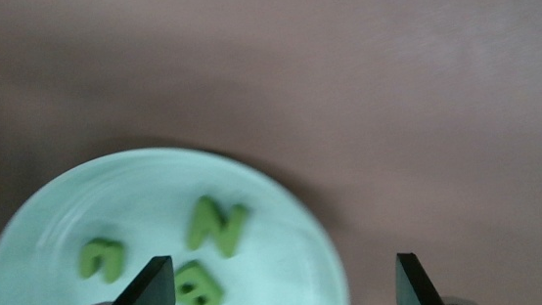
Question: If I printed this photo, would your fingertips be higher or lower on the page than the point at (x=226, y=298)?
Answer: higher

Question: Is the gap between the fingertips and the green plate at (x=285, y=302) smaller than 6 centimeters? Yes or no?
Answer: no

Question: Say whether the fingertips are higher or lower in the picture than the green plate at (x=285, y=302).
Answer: higher

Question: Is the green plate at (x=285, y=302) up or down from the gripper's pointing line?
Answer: down

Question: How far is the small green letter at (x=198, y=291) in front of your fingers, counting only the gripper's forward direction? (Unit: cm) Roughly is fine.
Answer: 5

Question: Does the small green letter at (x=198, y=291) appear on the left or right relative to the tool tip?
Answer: left

